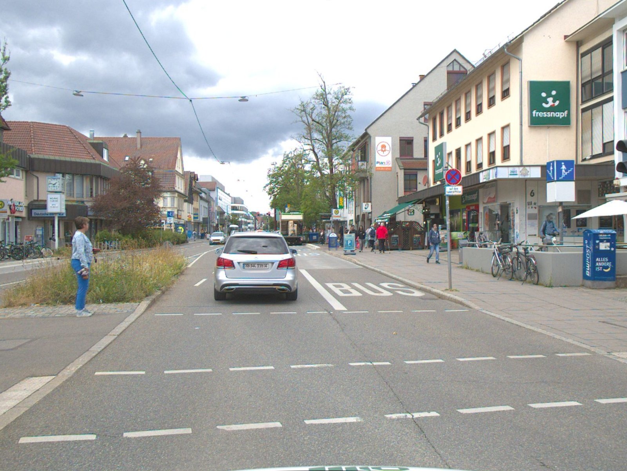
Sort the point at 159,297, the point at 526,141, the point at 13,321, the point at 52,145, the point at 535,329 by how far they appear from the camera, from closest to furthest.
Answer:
1. the point at 535,329
2. the point at 13,321
3. the point at 159,297
4. the point at 526,141
5. the point at 52,145

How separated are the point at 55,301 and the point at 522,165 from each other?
20.4 meters

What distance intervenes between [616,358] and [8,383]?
6.87 meters

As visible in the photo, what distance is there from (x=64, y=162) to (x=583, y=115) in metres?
48.4

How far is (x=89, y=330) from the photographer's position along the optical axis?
936 cm

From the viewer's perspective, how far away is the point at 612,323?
1045 cm

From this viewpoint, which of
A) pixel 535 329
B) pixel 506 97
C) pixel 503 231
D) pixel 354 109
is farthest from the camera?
pixel 354 109

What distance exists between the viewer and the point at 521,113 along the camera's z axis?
29670 millimetres

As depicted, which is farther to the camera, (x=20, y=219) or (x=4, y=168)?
(x=20, y=219)

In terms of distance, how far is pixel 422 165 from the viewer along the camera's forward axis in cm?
5815

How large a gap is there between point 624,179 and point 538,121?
5.08 m

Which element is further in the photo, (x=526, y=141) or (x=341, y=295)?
(x=526, y=141)

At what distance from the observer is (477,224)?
3679cm

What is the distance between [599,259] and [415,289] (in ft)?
15.3

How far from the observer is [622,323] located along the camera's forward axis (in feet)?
34.1

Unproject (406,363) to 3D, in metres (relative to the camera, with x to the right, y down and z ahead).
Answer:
(1.08, 1.41, 7.32)

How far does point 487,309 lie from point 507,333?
2.73 meters

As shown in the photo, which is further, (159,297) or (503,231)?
(503,231)

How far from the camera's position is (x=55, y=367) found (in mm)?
6754

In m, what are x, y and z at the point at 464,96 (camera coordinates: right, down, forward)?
(9.37, -8.21, 39.01)

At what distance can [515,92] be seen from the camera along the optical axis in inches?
1208

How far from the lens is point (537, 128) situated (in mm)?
29556

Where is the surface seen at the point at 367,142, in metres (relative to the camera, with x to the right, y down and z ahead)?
(5.33, -8.70, 62.23)
